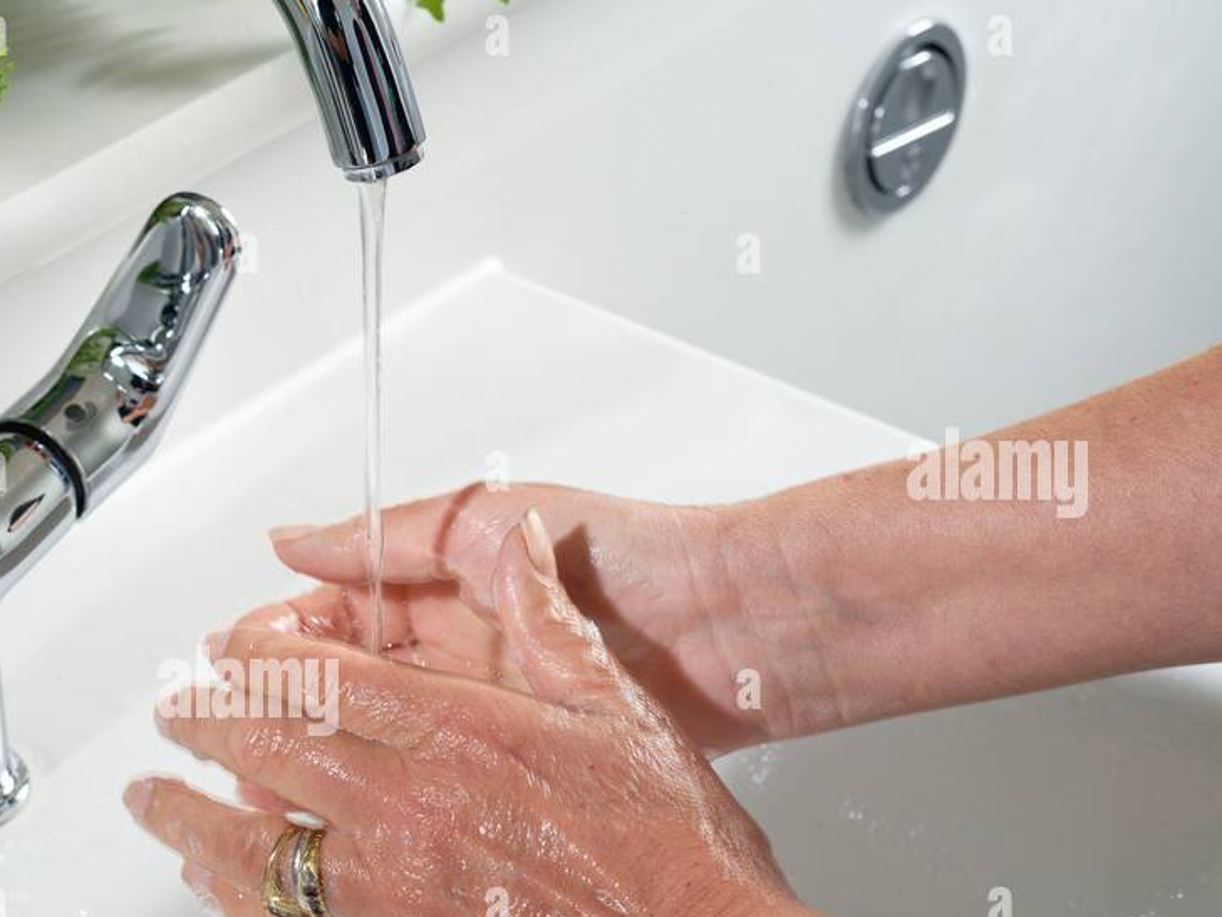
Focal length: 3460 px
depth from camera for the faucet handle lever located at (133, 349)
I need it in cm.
About 86.3 cm.
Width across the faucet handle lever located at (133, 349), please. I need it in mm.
Roughly 30 mm.
